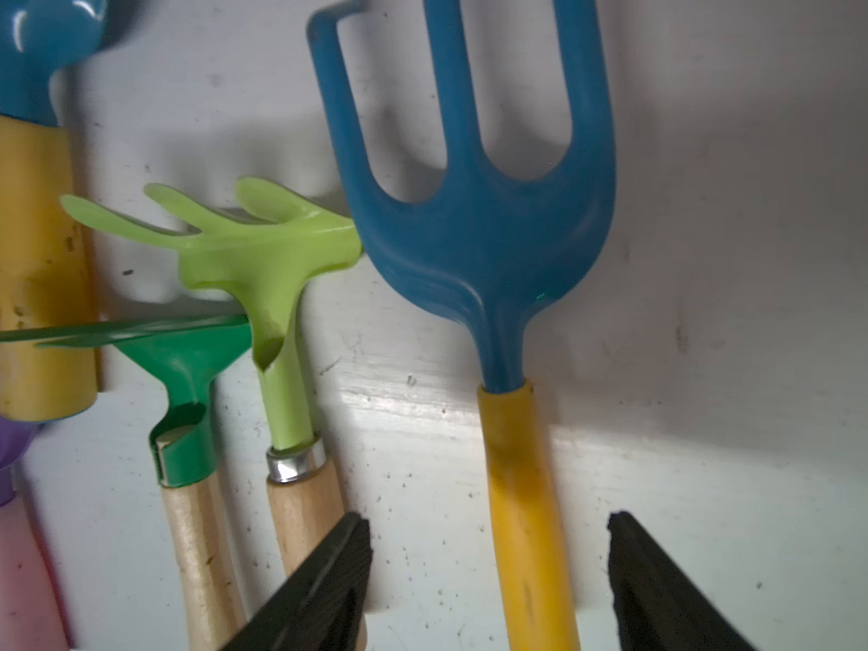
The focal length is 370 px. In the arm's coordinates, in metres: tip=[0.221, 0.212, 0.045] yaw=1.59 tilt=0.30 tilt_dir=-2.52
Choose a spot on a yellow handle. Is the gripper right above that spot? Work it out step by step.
Yellow handle: at (524, 508)
Spot straight below the gripper: (493, 484)
Gap right in the picture ≈ 0.010 m
Gap up in the picture ≈ -0.007 m
Picture right, in the arm's axes = (cos(yaw), sin(yaw)) = (cos(1.59), sin(1.59)) = (-0.019, 1.000)
Picture up, in the arm's axes = (-sin(yaw), cos(yaw)) = (-1.000, -0.019)
Move = gap right × picture right + gap up × picture up = 0.010 × (-0.019, 1.000) + (-0.007) × (-1.000, -0.019) = (0.007, 0.010) m
Goal = tip + move = (0.221, 0.212) + (0.007, 0.010) = (0.228, 0.222) m
Distance to move = √(0.007² + 0.010²) = 0.012 m
Lined up (within 0.02 m)? 0.012 < 0.02, so yes
